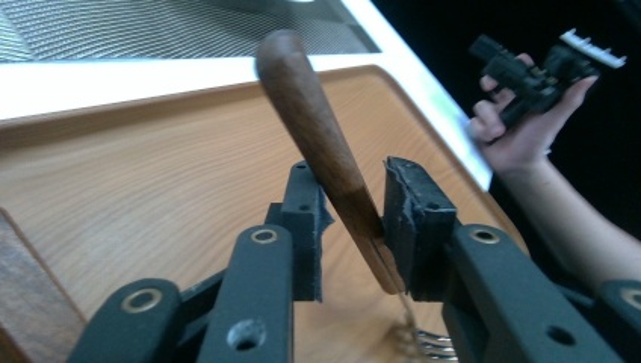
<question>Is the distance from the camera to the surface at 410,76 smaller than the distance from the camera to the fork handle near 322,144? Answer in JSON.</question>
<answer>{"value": false}</answer>
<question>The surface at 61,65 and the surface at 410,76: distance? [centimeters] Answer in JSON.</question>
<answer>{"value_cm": 43.0}</answer>
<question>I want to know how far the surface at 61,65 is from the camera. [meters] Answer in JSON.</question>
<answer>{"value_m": 0.138}</answer>
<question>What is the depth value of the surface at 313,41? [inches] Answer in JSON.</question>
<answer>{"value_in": 12.7}</answer>
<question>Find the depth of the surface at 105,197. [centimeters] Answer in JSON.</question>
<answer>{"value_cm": 11.8}</answer>
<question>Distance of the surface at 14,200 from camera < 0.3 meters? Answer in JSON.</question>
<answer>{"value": true}</answer>
